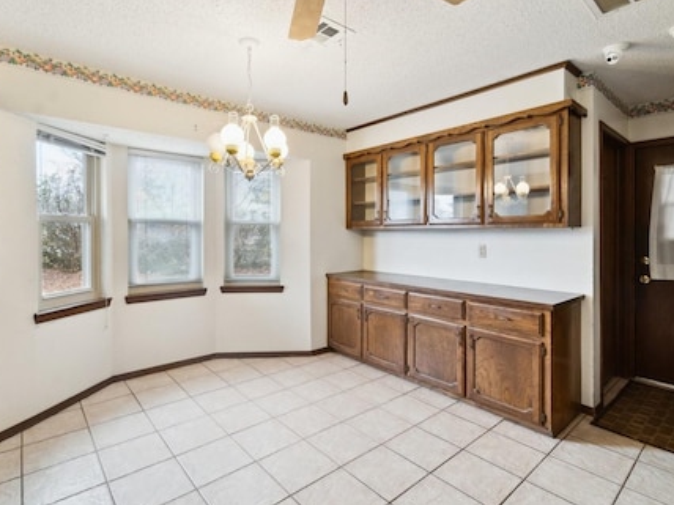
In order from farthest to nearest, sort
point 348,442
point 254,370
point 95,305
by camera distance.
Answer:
point 254,370
point 95,305
point 348,442

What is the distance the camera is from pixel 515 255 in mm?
3280

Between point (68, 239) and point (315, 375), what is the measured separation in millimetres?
2344

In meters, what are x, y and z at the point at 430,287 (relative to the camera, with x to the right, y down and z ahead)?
(0.78, 0.27, 3.34)

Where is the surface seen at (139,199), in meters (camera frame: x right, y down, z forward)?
(-1.80, -0.50, 3.48)

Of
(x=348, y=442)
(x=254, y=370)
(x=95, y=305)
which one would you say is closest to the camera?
(x=348, y=442)

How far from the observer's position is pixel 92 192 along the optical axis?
3193mm

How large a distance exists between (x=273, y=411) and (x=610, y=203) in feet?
10.5

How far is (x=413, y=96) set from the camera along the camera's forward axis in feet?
10.9

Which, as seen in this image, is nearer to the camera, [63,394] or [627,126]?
[63,394]

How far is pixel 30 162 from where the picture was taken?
254 centimetres

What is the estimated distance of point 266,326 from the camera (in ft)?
13.4

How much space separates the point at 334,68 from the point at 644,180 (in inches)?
115

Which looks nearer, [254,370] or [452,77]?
[452,77]

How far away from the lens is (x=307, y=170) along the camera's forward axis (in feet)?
13.2

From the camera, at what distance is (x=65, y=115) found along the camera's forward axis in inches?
103

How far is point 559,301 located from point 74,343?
3.50m

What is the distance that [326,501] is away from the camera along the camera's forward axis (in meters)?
2.04

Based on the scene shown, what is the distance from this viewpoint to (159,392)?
322 cm

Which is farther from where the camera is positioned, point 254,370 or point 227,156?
point 254,370

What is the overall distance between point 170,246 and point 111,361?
1090mm

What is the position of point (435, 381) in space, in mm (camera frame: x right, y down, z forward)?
(788, 1022, 3267)

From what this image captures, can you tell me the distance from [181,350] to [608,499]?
3306 mm
